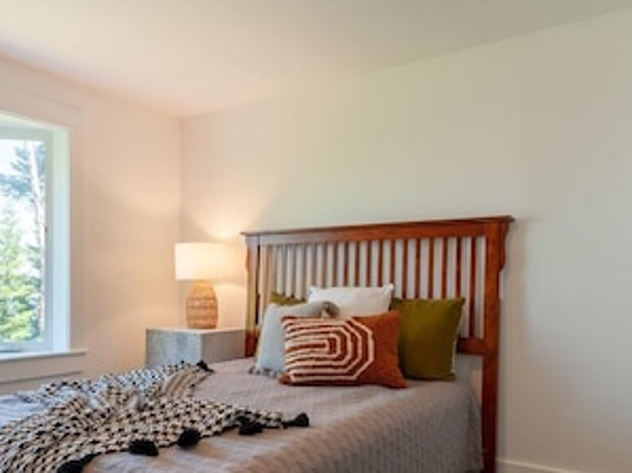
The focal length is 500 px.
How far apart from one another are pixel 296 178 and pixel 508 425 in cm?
199

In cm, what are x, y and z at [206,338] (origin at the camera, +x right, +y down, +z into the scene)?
(-69, 67, 316)

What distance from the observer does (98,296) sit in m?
3.48

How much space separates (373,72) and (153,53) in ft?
4.18

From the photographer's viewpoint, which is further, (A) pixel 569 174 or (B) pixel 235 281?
(B) pixel 235 281

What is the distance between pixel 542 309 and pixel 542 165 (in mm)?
722

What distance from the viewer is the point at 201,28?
2666mm

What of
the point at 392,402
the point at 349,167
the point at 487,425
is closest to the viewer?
the point at 392,402

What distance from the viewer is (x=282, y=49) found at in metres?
2.88

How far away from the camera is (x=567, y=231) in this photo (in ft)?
7.96

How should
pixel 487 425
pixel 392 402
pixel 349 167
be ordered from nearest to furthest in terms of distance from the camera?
pixel 392 402 → pixel 487 425 → pixel 349 167

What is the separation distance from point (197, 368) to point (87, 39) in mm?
1837

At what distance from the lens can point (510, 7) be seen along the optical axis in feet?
7.90

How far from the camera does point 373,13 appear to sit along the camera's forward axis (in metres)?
2.49

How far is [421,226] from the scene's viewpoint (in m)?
2.76

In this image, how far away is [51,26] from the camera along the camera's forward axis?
8.81 ft

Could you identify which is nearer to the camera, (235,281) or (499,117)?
(499,117)

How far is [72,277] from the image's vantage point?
3.34 m

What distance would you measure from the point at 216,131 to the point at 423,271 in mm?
1992

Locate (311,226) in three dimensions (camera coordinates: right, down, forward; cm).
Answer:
(-2, -4, 328)

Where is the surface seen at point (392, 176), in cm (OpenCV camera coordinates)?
(46, -34, 301)

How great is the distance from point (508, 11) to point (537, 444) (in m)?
2.10
